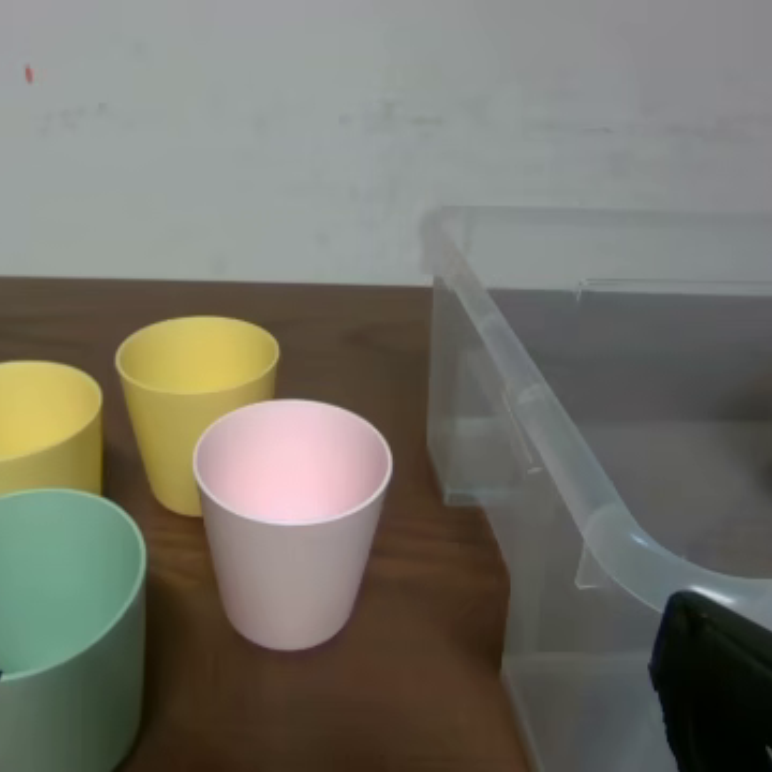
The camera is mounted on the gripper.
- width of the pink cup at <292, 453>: 6.6 centimetres.
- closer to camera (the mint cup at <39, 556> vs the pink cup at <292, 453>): The mint cup.
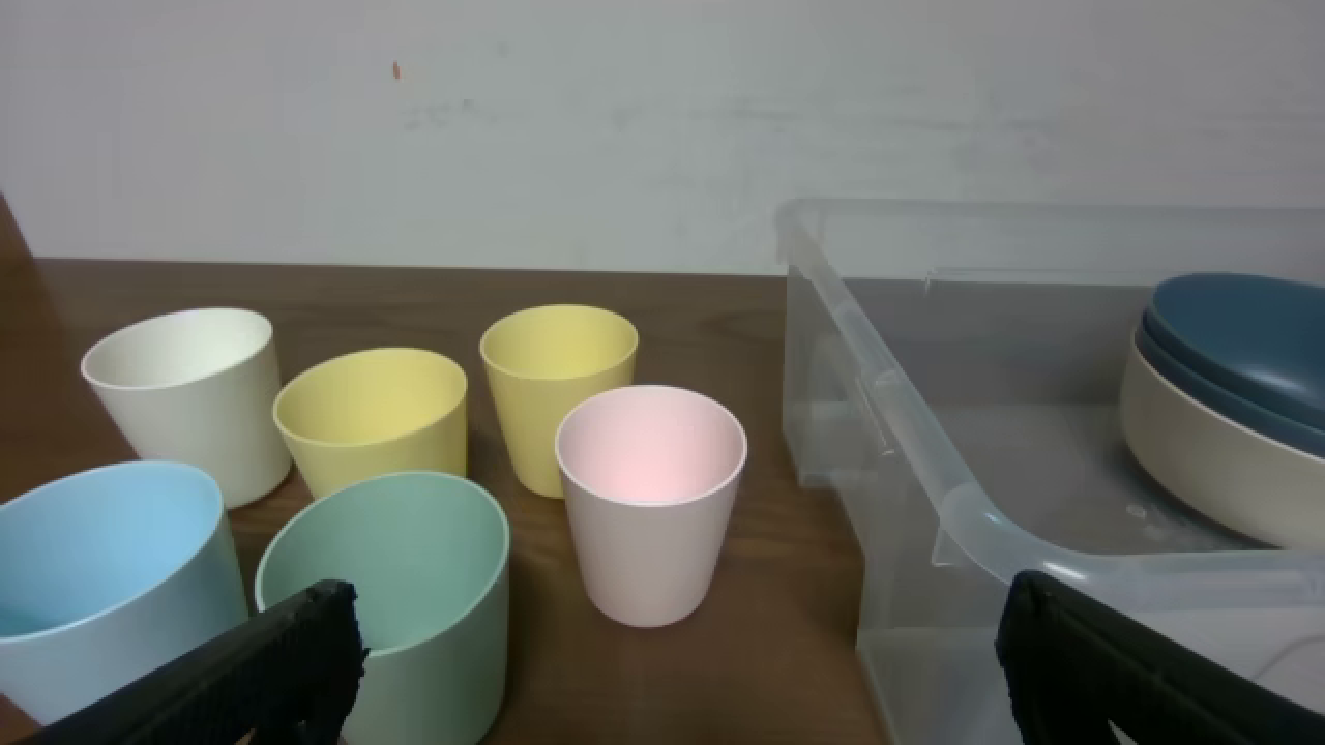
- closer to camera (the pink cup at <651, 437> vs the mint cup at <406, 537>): The mint cup.
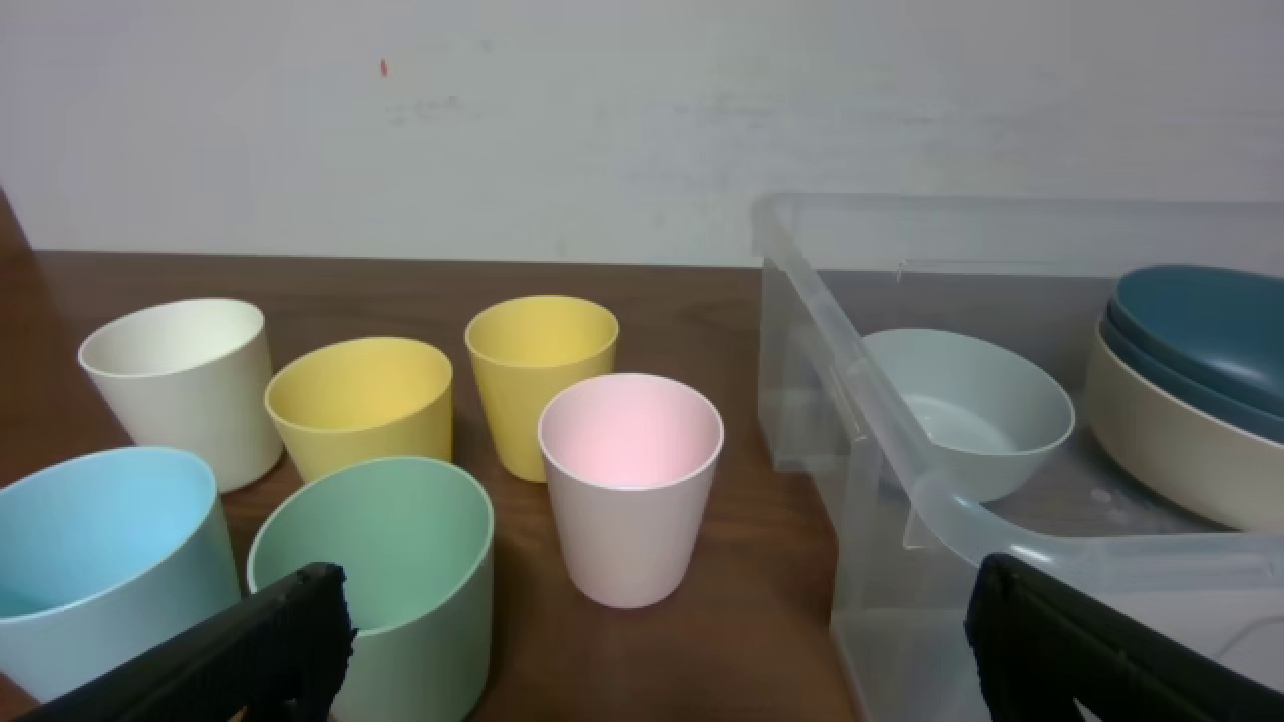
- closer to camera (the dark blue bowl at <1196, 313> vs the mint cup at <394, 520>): The mint cup.
